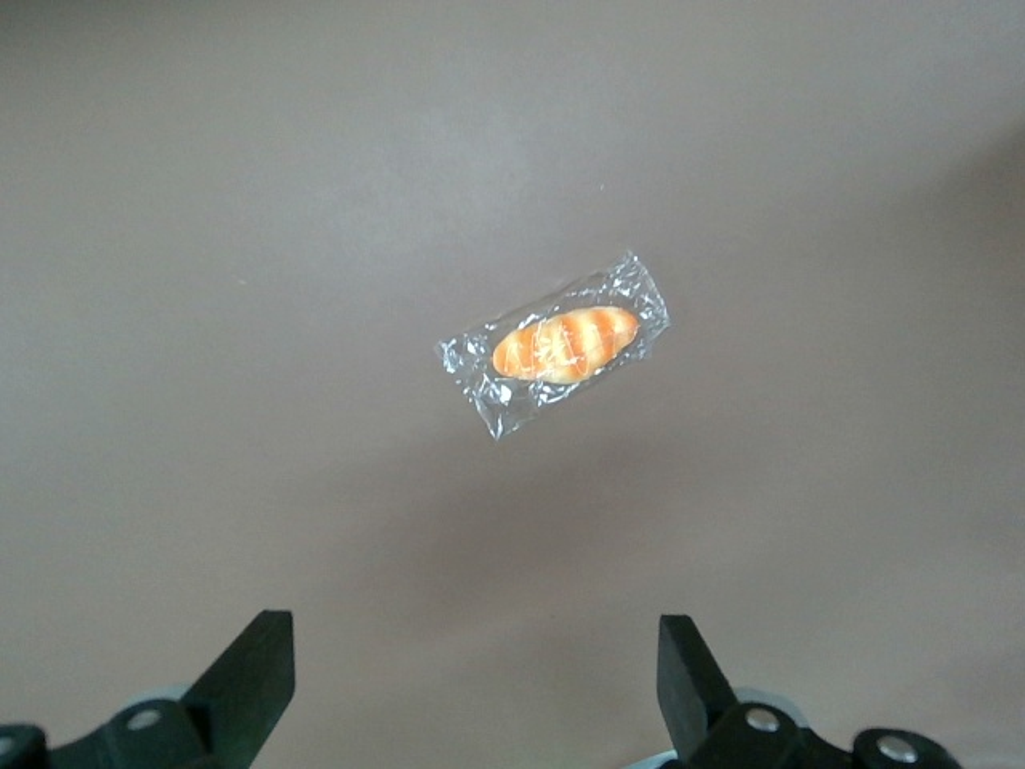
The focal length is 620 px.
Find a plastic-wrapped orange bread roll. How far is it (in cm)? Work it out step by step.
Position in the image: (561, 351)
Edges: (495, 366), (636, 331)
Apparent size = sqrt((636 - 495)^2 + (366 - 331)^2) = 145 px
True size: about 13.3 cm
Distance = focal length * true size / apparent size = 620 * 13.3 / 145 = 56.9 cm
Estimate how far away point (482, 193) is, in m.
0.553
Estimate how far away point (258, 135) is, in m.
0.536
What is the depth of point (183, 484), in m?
0.593
